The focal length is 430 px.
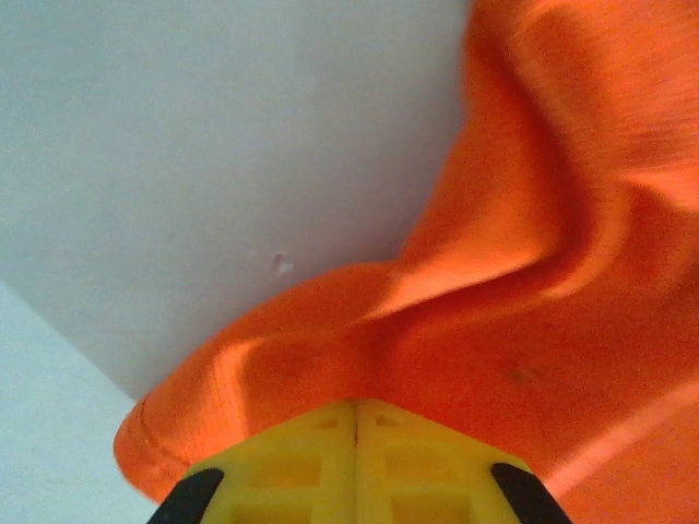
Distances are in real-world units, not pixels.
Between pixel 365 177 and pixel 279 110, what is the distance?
0.02 meters

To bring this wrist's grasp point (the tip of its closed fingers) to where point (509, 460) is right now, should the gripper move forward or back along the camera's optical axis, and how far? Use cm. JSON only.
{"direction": "back", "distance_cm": 2.9}

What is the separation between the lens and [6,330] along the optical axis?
11.3 centimetres

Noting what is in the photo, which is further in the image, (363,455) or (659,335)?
(659,335)

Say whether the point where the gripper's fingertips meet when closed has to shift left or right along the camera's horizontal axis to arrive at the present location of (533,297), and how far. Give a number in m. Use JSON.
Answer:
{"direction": "right", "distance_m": 0.039}

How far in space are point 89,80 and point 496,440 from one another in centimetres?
12.2

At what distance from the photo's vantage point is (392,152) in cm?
9.0

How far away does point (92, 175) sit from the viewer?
3.69 inches

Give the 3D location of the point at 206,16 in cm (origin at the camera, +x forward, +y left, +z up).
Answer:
(8.0, 2.7, 4.6)

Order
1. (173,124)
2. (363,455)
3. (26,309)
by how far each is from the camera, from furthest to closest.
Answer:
(26,309), (173,124), (363,455)

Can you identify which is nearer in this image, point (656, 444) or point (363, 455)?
point (363, 455)

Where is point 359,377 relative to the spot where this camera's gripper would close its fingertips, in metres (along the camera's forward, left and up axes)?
(0.010, -0.001, 0.007)

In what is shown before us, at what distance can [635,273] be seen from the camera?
0.311ft

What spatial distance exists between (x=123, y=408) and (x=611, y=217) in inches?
5.28

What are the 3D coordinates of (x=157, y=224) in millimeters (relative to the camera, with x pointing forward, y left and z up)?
(98, 44, 9)

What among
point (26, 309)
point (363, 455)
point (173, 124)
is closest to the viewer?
point (363, 455)

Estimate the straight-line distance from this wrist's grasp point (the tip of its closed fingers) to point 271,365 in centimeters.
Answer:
2.3

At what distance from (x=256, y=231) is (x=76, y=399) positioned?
3.04 inches

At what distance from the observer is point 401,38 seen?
3.18 inches

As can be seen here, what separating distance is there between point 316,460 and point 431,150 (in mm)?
63

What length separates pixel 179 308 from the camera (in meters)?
0.11

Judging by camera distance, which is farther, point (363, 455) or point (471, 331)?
point (471, 331)

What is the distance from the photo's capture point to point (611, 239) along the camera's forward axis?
0.290 feet

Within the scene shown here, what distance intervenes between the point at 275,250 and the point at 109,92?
1.84 inches

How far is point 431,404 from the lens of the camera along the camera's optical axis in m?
0.10

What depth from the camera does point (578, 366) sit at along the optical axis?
0.10m

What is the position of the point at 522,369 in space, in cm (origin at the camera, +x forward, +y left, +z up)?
(10.5, -4.2, -2.7)
